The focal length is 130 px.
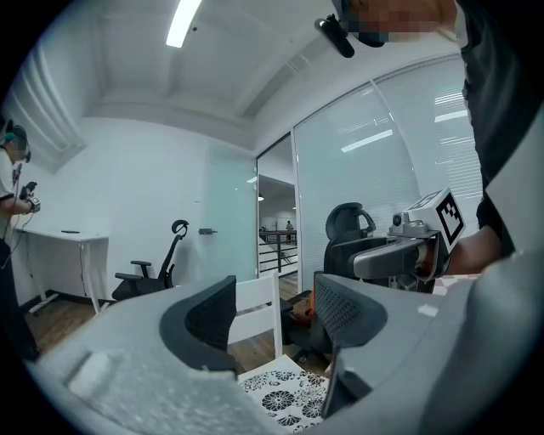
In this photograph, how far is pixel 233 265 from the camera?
1.783 metres

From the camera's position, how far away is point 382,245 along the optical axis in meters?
0.161

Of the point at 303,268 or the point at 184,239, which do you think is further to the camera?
the point at 184,239

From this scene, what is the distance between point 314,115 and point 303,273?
6.140 feet

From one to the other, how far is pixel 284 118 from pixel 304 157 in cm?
90.7

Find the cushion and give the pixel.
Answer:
(281, 394)

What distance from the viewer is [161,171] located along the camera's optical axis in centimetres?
131.7

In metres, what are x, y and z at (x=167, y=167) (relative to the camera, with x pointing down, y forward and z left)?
(-0.623, 1.367, 1.431)

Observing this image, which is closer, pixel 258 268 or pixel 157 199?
pixel 157 199

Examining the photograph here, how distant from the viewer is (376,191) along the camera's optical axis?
81.8cm

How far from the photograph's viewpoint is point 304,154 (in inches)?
55.30

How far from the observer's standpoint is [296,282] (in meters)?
2.261

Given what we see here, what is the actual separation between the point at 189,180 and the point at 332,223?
1.817 meters

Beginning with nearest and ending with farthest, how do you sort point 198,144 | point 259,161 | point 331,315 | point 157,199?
point 331,315 → point 157,199 → point 198,144 → point 259,161

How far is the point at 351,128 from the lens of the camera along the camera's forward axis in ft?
3.192

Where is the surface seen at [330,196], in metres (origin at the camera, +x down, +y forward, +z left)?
(-0.163, 1.134, -0.530)

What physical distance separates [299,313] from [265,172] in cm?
234.9

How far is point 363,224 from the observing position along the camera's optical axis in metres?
0.881
